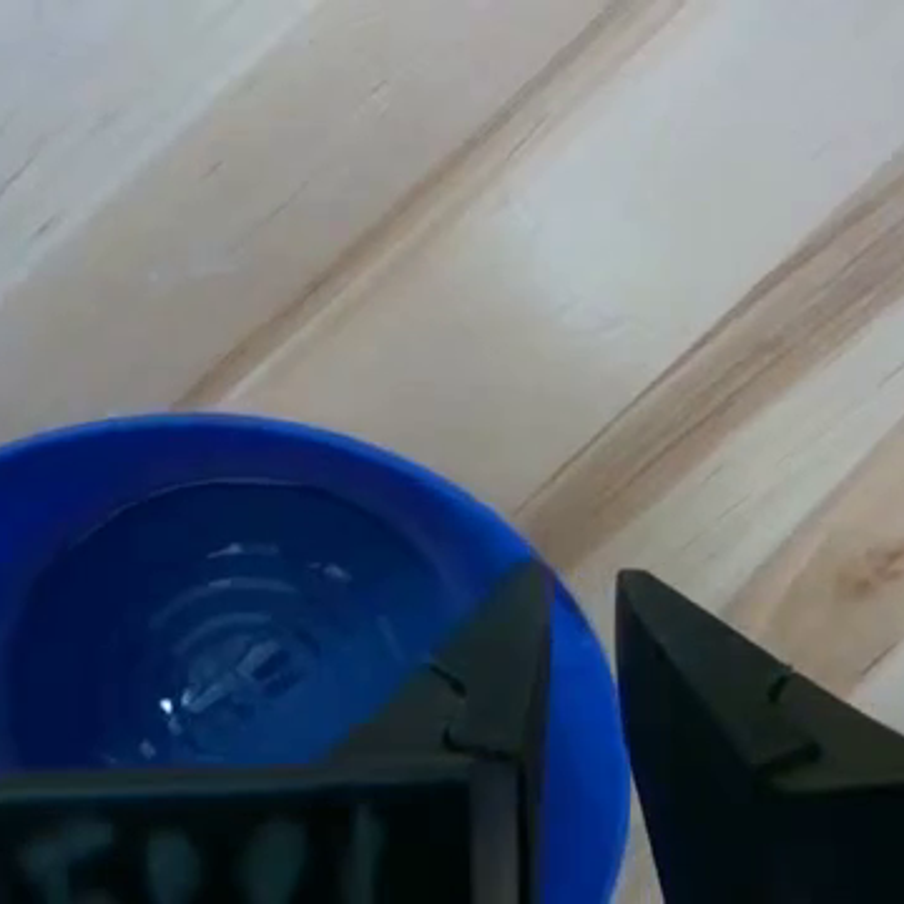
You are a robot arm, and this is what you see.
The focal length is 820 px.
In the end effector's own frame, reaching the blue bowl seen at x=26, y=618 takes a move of 0.10 metres left, 0.02 metres down and 0.03 metres forward.
